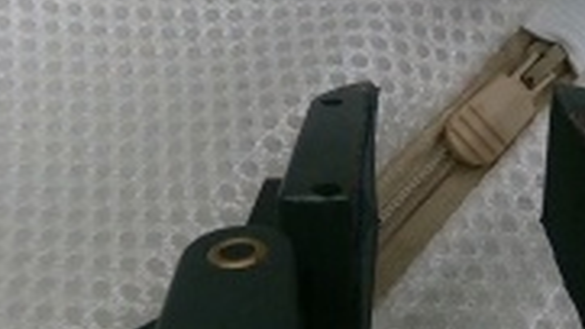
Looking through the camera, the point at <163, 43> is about 139 millimetres away.
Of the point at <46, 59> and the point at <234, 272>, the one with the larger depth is the point at <46, 59>.
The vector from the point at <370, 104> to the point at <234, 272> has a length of 36 millimetres.
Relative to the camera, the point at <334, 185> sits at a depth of 76 millimetres.
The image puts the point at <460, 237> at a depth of 121 millimetres.
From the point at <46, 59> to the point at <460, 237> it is 84 millimetres.
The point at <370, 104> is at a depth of 95 millimetres.
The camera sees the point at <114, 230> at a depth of 131 millimetres.
